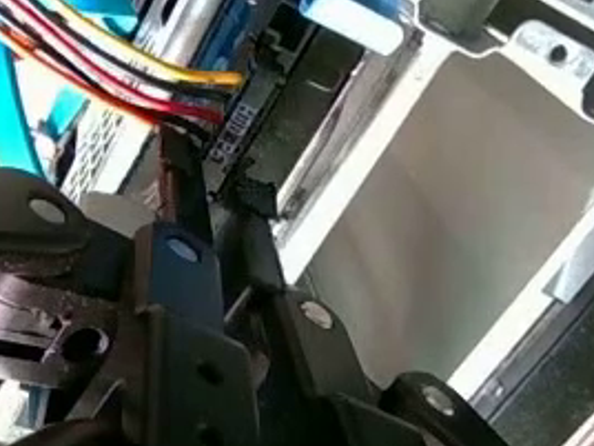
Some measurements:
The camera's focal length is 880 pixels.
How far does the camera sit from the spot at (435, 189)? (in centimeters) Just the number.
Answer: 26.6
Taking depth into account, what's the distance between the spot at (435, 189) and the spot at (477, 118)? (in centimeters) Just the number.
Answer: 2.3
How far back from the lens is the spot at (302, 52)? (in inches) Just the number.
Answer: 6.4
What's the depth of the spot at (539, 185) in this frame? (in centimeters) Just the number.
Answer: 21.8
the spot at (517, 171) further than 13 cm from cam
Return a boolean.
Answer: True
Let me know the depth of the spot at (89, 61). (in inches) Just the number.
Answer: 6.4
